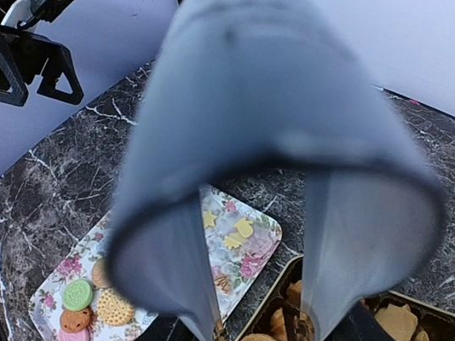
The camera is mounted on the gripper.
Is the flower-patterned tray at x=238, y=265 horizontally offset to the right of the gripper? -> No.
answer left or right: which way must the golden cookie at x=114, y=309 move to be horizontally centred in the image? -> Right.
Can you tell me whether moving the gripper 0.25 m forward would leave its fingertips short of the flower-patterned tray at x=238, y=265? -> No.
